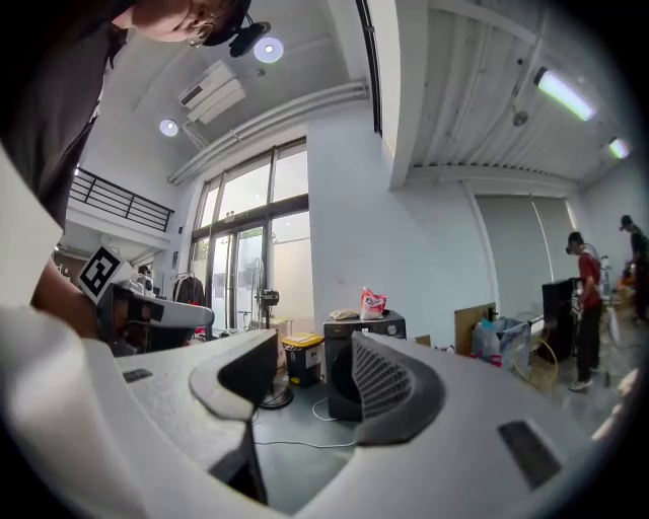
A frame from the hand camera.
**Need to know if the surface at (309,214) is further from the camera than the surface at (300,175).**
No.

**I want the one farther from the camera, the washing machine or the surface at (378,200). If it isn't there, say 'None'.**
surface at (378,200)

